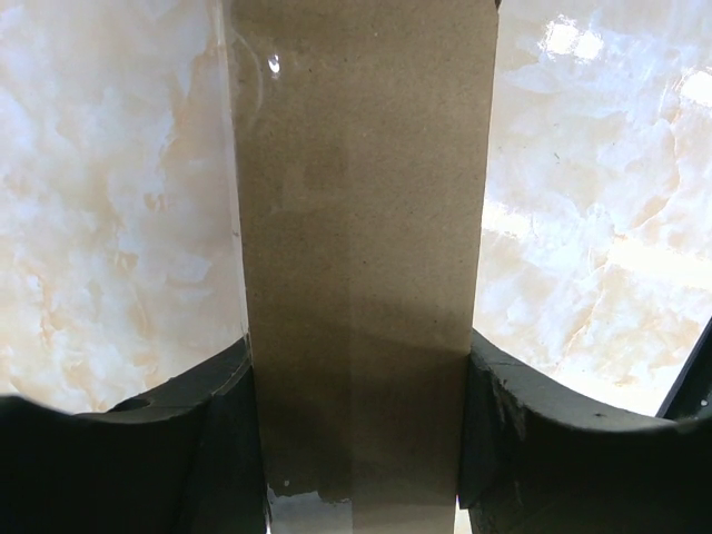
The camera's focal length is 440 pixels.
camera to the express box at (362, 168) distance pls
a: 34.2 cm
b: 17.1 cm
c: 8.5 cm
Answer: c: 8.5 cm
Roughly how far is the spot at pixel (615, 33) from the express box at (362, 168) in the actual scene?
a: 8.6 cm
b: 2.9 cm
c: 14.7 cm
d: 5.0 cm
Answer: c: 14.7 cm
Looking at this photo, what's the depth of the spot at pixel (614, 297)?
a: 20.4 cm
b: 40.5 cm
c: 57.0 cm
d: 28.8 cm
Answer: a: 20.4 cm
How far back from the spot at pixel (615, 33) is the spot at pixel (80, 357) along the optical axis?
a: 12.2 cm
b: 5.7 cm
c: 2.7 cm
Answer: c: 2.7 cm
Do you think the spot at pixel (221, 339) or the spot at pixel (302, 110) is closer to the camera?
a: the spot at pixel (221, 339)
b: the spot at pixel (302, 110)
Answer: b: the spot at pixel (302, 110)
